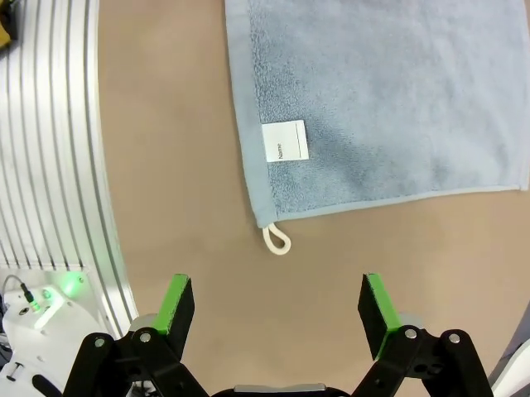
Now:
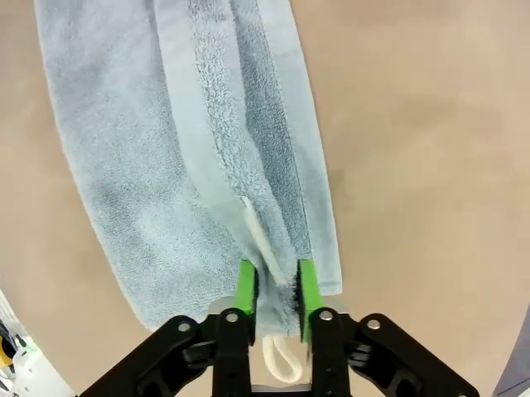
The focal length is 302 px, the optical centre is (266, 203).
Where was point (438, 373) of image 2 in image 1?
on the gripper
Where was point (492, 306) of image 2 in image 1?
out of view
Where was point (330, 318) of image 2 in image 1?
on the gripper
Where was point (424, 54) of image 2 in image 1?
out of view
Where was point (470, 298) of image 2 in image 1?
out of view
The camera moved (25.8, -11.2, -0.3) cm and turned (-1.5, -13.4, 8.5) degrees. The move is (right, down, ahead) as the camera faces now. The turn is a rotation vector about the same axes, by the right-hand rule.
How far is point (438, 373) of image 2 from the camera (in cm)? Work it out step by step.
In image 1: it moves with the camera, so can't triangulate
Depth ≈ 6.9 cm
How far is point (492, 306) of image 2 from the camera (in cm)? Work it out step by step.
In image 1: out of view, so can't triangulate
Depth ≈ 21.2 cm
